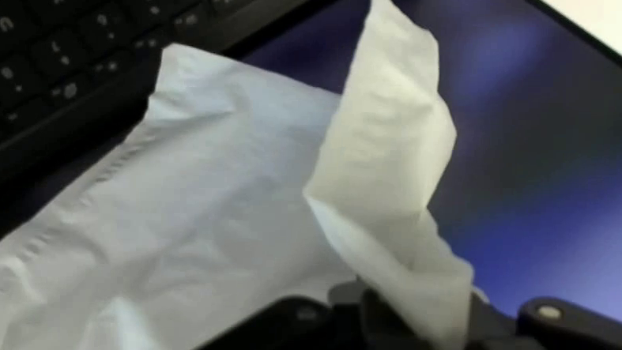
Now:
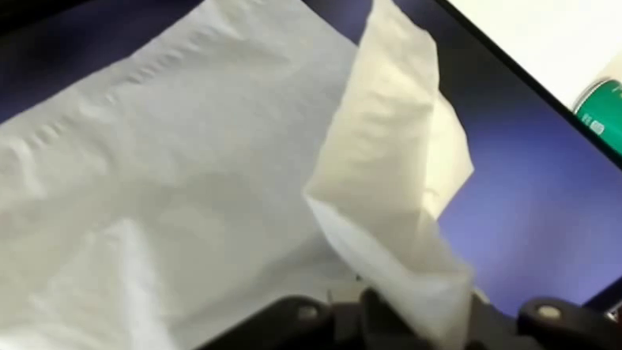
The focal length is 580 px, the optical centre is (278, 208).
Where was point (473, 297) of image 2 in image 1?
on the gripper
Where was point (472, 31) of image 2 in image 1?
[618, 66]
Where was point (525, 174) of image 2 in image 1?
out of view
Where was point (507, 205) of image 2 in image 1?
out of view
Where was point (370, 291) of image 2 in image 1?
on the gripper
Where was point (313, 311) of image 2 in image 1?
on the gripper
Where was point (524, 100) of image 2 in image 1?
out of view
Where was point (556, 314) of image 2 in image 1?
on the gripper
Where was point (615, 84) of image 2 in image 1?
out of view
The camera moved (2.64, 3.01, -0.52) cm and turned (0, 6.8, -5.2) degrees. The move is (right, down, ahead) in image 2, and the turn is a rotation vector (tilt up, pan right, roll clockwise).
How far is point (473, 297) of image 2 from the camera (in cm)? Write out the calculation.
Same point in image 1: it moves with the camera, so can't triangulate
Depth ≈ 12.9 cm
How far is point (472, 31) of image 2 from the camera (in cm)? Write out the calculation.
Same point in image 1: (618, 66)
Lens distortion: small
Corrected for the turn = (618, 66) rotated by (0, -6.8, 5.2) degrees = (542, 101)
Parallax in x = 542 − 472 = 70 px
Pixels from centre = 542 − 278 = 264 px
Depth = (focal length × move right − pixels from centre × move ahead) ÷ parallax = (580 × 2.64 − 264 × (-0.52)) ÷ 70 = (1531.2 − (-137.28)) ÷ 70 = 1668.48 ÷ 70 = 23.8 cm
